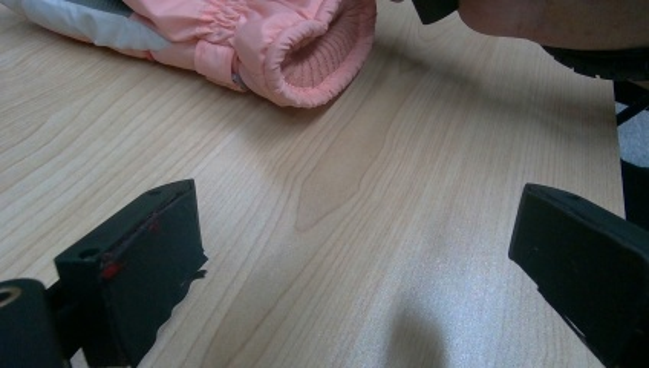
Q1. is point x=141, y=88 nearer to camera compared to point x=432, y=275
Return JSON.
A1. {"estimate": false}

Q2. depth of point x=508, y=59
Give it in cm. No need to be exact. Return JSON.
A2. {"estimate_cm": 23}

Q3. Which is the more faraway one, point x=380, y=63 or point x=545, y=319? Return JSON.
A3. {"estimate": "point x=380, y=63"}

